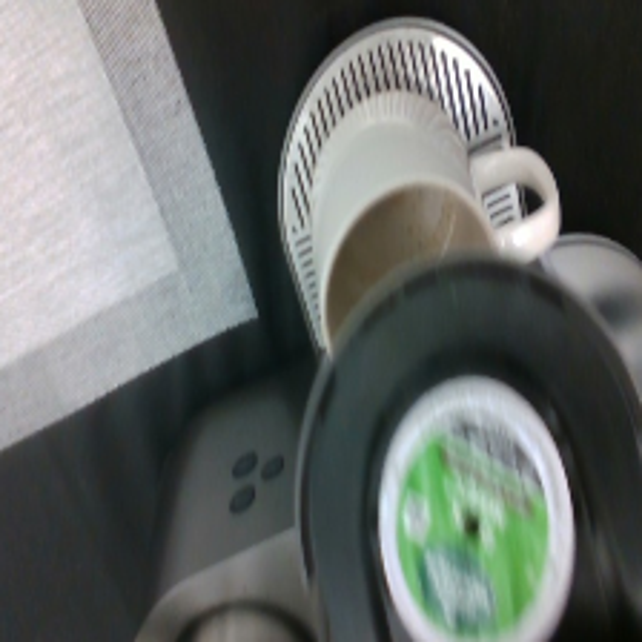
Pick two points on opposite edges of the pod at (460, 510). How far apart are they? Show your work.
True size ≈ 4.9 cm
Edges: (379, 510), (571, 510)
Apparent size = 571 − 379 = 192 px
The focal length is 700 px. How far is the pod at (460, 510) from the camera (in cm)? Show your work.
Depth = focal length × true size ÷ apparent size = 700 × 4.9 ÷ 192 = 17.9 cm
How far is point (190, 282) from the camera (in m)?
0.482
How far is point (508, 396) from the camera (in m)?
0.184
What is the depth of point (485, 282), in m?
0.205
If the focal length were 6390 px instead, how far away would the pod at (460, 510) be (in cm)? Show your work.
Depth = focal length × true size ÷ apparent size = 6390 × 4.9 ÷ 192 = 163.1 cm
